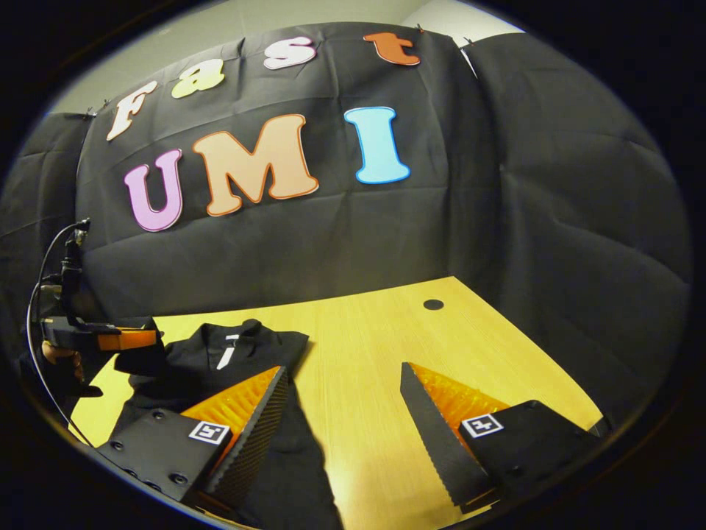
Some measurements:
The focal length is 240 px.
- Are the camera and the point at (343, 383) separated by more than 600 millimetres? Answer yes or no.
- no
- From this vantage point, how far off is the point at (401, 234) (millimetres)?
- Roughly 725 millimetres.
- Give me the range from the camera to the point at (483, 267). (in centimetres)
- 79.2 centimetres from the camera.
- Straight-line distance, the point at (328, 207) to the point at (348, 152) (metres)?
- approx 0.202 metres
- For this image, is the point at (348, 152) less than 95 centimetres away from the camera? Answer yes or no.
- yes
